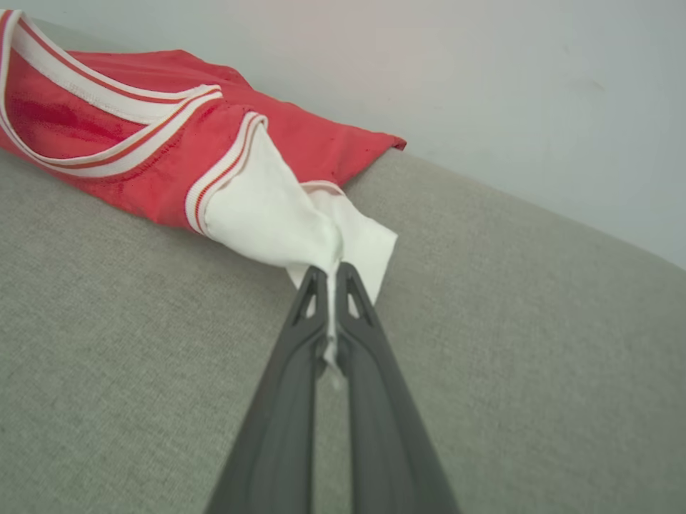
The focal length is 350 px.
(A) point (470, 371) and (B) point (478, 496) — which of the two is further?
(A) point (470, 371)

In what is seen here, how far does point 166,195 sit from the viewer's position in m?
0.187

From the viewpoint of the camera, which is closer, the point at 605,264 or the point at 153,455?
the point at 153,455

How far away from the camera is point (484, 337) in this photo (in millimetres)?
223

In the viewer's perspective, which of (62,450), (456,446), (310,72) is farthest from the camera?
(310,72)

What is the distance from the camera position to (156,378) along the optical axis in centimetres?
16.8

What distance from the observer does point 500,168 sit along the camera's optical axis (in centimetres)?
51.5

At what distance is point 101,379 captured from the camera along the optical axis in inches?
6.41

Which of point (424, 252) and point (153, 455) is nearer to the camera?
point (153, 455)

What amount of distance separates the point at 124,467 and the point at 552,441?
215 millimetres

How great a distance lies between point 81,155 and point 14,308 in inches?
3.96

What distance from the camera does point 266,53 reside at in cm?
52.8

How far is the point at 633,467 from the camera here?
191 mm

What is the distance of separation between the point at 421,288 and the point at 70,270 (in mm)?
217

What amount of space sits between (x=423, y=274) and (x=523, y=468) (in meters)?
0.123

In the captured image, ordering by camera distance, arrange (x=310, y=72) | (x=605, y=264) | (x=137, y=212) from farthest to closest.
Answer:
(x=310, y=72), (x=605, y=264), (x=137, y=212)

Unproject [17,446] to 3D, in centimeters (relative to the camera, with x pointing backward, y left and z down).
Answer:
(-14.1, 14.4, 8.4)

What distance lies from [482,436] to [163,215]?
0.212 metres

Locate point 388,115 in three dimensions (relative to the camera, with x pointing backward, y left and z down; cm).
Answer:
(-52.3, -6.8, -21.4)

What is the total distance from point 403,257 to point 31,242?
0.239 m

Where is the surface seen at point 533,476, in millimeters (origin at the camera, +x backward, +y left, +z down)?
(-177, -97, 112)

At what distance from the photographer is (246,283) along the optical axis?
0.685 ft

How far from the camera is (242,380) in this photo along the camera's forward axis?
0.578ft
